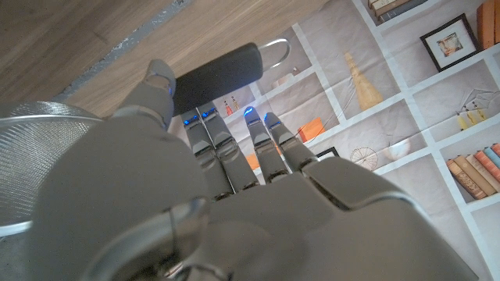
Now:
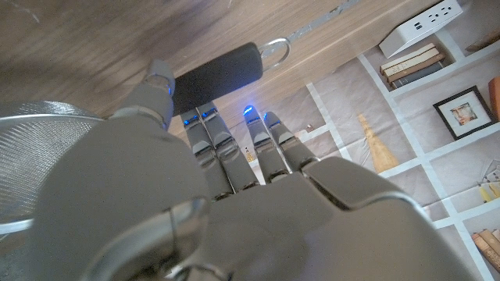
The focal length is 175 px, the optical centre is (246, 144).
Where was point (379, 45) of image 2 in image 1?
out of view
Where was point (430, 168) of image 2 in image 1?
[413, 102]
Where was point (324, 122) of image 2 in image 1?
[310, 64]
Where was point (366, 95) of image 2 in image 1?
[352, 32]
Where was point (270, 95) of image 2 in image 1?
[253, 33]
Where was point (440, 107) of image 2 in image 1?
[426, 39]
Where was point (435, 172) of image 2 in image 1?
[417, 105]
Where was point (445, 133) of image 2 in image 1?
[430, 66]
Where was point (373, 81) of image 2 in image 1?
[361, 16]
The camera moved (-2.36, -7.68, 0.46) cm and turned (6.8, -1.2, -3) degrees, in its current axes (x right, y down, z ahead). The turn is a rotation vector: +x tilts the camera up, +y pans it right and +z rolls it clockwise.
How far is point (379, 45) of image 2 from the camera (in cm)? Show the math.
Match in image 1: out of view, so can't triangulate
Estimated depth ≈ 48.8 cm
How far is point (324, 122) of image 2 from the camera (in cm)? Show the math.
Match in image 1: (310, 64)
Lens distortion: small, but non-square pixels can throw off triangulation
Estimated depth ≈ 48.0 cm
